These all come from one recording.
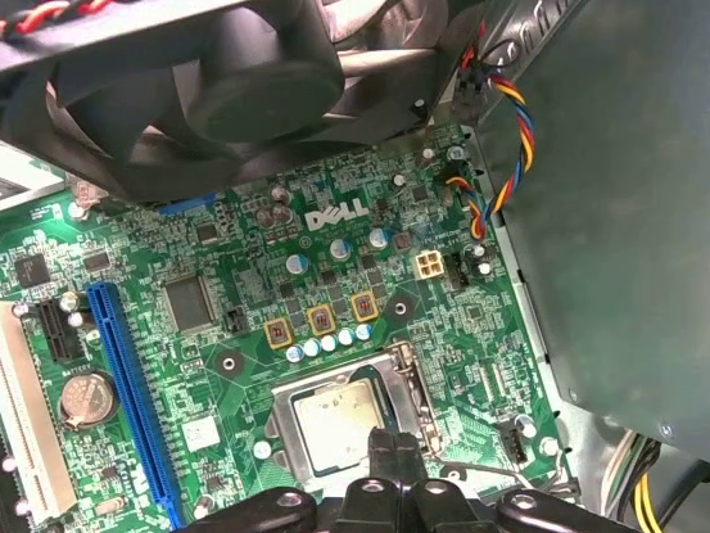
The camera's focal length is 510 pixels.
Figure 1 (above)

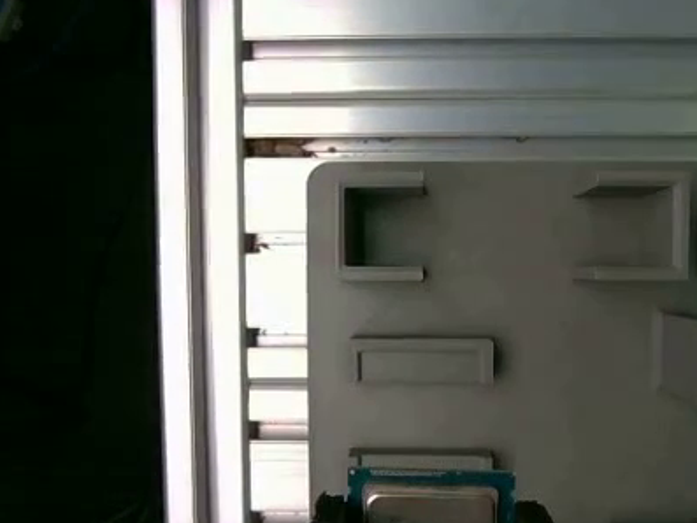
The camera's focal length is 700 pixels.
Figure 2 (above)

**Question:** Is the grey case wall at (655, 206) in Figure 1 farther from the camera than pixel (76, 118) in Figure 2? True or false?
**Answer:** False

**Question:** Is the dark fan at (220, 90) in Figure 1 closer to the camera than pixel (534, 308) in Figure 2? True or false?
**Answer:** True

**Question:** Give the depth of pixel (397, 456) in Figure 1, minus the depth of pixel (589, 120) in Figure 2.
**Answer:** -14.1 cm

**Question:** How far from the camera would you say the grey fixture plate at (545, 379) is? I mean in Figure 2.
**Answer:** 27.8 cm

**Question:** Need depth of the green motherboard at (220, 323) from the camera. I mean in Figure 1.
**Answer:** 21.3 cm

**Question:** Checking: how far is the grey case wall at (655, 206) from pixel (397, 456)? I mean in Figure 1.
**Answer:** 9.6 cm

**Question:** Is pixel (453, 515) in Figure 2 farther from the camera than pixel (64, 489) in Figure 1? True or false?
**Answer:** False

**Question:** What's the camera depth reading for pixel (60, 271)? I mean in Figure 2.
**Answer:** 116.5 cm

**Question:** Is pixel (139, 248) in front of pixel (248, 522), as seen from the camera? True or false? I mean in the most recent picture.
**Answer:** False

